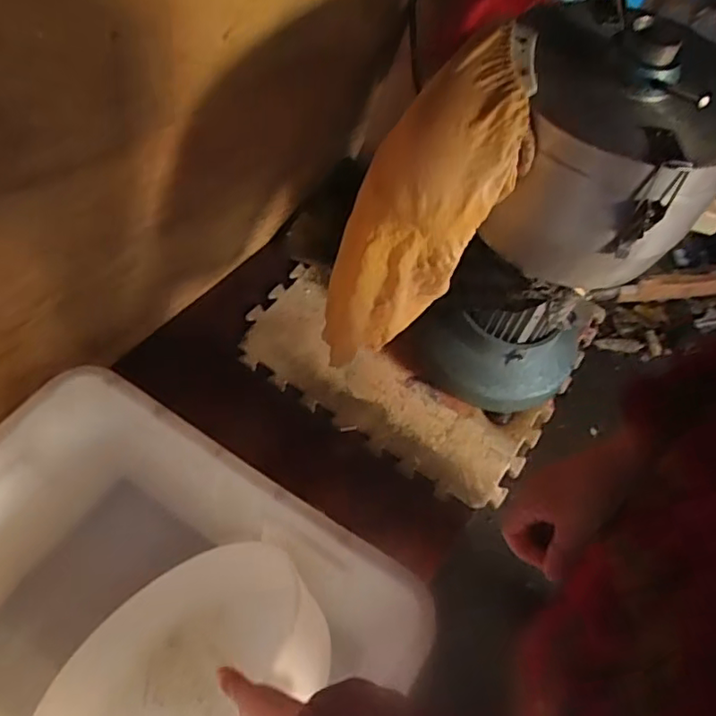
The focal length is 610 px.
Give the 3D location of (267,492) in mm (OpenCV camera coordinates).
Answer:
(-104, 154, 696)

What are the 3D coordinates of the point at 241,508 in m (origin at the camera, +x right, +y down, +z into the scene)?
(-0.141, 0.183, 0.737)

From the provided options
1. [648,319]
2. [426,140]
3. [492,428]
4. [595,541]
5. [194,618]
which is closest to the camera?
[595,541]

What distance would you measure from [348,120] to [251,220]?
252mm

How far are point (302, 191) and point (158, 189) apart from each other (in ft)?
1.180

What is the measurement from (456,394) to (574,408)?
51.6cm

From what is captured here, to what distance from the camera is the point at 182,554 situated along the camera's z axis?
0.968 metres

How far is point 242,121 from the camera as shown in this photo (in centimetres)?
84.7

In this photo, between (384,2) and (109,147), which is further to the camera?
(384,2)

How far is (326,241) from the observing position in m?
1.182

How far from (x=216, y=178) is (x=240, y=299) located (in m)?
0.257

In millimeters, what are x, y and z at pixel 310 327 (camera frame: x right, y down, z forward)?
(-87, -56, 1105)

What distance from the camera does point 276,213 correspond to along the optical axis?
111.3 centimetres

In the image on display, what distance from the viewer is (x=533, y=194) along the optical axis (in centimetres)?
70.2

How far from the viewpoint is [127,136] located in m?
0.704

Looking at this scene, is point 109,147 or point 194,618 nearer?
point 109,147

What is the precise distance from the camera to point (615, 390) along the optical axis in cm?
147.6

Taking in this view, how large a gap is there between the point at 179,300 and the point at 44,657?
0.577 meters

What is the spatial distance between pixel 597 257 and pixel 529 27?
27.7 cm

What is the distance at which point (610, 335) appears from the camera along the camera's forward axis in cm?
153.3

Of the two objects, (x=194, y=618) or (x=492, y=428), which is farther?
(x=492, y=428)

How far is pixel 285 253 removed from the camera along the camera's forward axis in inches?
45.49

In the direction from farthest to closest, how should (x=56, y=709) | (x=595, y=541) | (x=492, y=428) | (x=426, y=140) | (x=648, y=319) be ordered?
1. (x=648, y=319)
2. (x=492, y=428)
3. (x=56, y=709)
4. (x=426, y=140)
5. (x=595, y=541)
